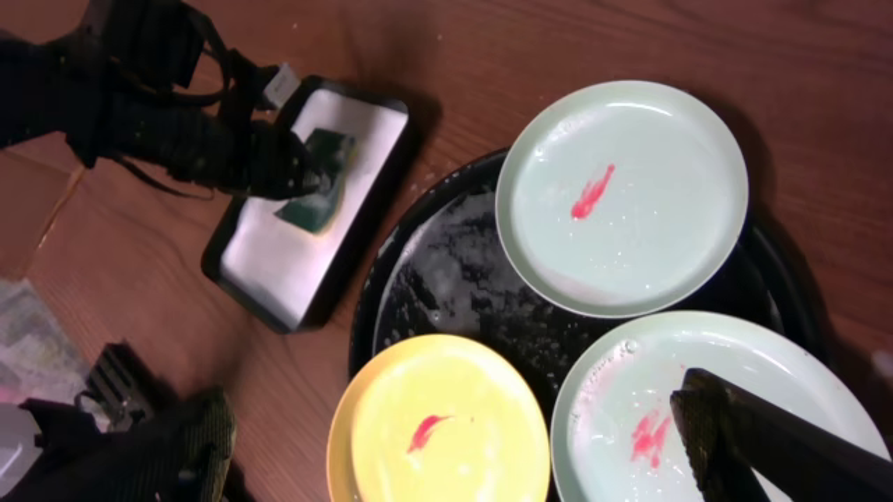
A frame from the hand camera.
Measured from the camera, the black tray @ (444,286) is 42.6 centimetres away.
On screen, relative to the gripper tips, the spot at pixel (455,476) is lower.
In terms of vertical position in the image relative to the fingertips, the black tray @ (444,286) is further up.
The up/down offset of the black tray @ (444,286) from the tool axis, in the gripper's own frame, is 13.8 centimetres down.
